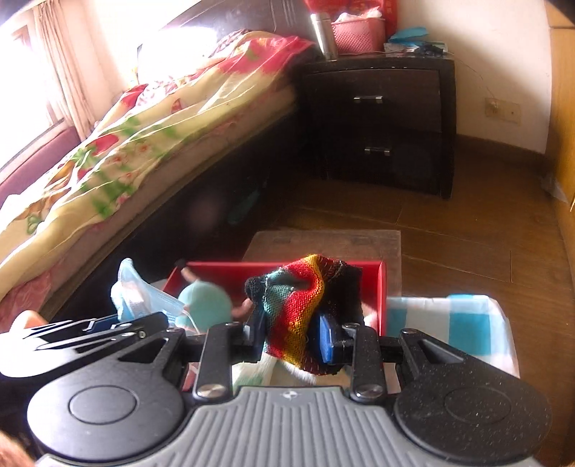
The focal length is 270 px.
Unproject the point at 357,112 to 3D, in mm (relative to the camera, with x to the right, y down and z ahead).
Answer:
(221, -446, 772)

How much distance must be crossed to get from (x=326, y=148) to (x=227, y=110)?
449 millimetres

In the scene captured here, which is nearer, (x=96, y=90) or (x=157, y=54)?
(x=157, y=54)

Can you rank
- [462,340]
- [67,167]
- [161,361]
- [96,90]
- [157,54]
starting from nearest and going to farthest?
[161,361] → [462,340] → [67,167] → [157,54] → [96,90]

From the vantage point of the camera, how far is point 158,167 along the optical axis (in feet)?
1.689

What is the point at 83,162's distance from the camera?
0.557m

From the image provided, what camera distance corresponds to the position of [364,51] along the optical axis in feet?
2.407

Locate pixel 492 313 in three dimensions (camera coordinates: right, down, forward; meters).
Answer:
(0.247, 0.078, 0.251)

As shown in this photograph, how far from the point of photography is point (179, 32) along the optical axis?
1.141 m

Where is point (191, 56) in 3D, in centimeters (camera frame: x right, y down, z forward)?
(-56.8, -111.9, 118.2)

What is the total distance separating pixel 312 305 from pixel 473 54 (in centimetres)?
118.4

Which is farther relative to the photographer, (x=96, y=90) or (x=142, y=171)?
(x=96, y=90)

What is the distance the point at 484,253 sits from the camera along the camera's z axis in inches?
24.24

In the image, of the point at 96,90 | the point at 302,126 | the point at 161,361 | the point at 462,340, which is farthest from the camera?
the point at 96,90

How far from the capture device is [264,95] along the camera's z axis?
2.387 ft

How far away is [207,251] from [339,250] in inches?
17.38

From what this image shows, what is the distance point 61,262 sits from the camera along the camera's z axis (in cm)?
37.3

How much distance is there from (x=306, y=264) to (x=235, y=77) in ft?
2.834

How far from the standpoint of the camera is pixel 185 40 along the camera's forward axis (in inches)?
45.68

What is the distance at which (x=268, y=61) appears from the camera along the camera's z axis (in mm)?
725

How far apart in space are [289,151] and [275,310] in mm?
866

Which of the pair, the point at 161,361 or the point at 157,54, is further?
the point at 157,54

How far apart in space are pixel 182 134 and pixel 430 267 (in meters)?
0.715
